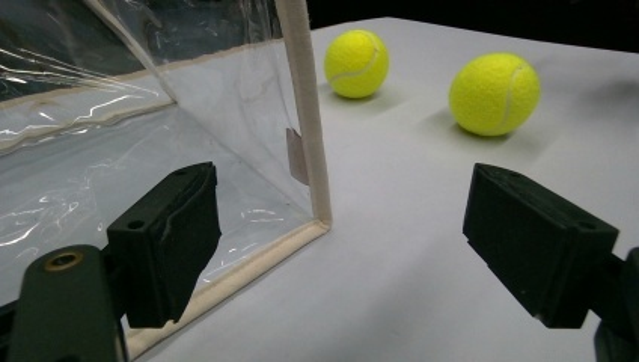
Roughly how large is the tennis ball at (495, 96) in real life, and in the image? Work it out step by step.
Physical size ≈ 6.3 cm
Edge pixels: (495, 53), (495, 134)
Size in the image = 134 - 53 = 81 px
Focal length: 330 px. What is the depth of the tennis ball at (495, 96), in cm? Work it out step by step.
Depth = focal length * physical size / size in the image = 330 * 6.3 / 81 = 25.7 cm
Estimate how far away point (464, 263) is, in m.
0.18
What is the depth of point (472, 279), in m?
0.17
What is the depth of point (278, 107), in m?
0.18
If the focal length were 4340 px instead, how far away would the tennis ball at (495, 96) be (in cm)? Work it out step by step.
Depth = focal length * physical size / size in the image = 4340 * 6.3 / 81 = 337.6 cm
